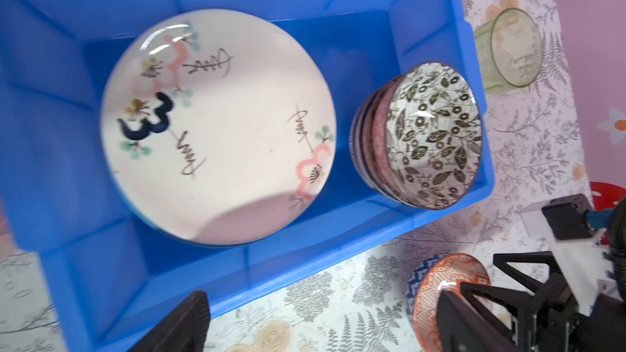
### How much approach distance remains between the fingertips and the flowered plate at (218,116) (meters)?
0.173 meters.

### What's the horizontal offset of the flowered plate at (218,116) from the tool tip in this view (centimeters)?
Left: 9.8 centimeters.

